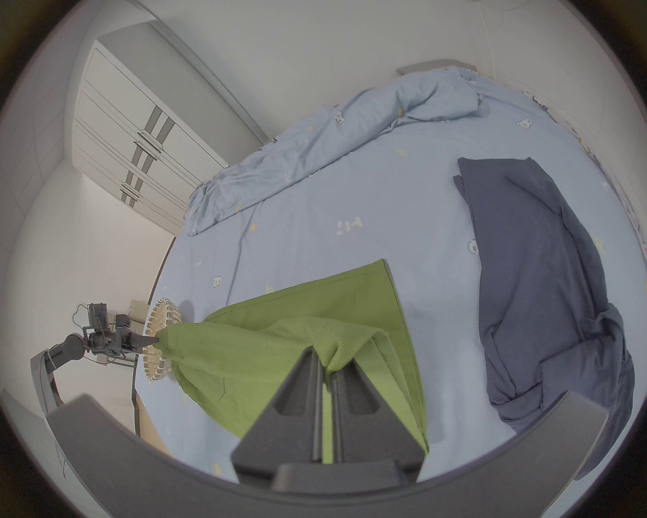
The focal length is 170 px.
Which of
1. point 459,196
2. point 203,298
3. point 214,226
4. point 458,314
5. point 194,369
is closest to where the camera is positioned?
point 458,314

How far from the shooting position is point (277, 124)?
121.2 cm

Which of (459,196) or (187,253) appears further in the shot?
(187,253)

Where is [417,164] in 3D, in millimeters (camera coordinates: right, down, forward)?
(195, -195, 308)

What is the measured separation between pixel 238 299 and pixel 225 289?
0.255 feet

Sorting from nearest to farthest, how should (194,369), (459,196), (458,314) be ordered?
(458,314) < (459,196) < (194,369)

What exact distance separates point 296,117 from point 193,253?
1.26 m

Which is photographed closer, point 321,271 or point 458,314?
point 458,314

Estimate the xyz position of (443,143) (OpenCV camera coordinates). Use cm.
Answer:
(27.2, -26.0, 29.8)

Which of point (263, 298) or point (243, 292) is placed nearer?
point (263, 298)

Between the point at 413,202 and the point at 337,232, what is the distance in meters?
0.15

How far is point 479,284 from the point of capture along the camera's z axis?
0.574ft

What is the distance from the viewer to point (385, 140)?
39.5 cm

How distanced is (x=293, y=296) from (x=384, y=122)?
0.50m

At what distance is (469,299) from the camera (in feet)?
0.58

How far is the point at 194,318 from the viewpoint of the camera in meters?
0.45

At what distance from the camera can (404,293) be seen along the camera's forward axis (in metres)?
0.22

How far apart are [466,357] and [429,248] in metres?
0.15

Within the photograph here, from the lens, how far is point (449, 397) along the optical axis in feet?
0.45

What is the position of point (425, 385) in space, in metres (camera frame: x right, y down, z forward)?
(0.120, 0.146, 0.159)

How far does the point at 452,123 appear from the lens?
31.3 centimetres

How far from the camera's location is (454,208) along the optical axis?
9.16 inches

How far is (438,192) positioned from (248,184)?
0.60 meters
